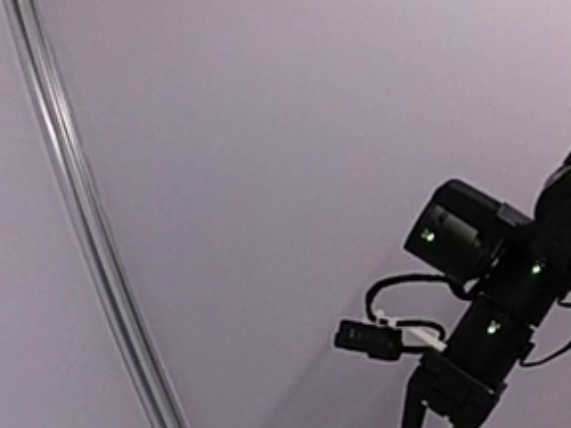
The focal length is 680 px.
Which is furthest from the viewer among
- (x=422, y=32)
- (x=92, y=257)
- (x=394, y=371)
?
(x=92, y=257)

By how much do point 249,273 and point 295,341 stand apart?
9.3 cm

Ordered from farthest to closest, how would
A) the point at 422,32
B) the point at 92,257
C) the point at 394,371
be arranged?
the point at 92,257, the point at 394,371, the point at 422,32

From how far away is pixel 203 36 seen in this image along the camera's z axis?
73.1 cm

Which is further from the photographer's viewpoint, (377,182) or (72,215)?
(72,215)

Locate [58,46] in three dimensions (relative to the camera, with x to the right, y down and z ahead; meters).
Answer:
(-0.275, -0.207, 0.780)

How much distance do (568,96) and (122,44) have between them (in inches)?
19.33

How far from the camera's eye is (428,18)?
2.181ft

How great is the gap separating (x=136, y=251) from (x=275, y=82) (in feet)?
0.856

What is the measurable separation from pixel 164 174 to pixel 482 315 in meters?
0.417

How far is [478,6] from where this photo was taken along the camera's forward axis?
0.649 meters

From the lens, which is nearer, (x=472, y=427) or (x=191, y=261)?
(x=472, y=427)

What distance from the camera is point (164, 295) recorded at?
799mm

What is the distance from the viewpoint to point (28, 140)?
0.748 m

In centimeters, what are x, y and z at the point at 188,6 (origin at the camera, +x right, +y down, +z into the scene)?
(-11.0, -23.1, 73.0)

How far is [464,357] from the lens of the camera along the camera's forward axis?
0.496 metres

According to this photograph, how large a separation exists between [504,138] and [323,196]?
0.658 ft

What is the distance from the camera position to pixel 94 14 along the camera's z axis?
761mm

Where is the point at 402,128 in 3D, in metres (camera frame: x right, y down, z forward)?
(0.120, -0.090, 0.692)

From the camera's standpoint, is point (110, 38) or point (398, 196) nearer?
point (398, 196)

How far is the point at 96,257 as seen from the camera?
79.1 cm

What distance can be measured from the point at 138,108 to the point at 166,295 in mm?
222

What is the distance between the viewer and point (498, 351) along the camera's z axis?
0.489 metres
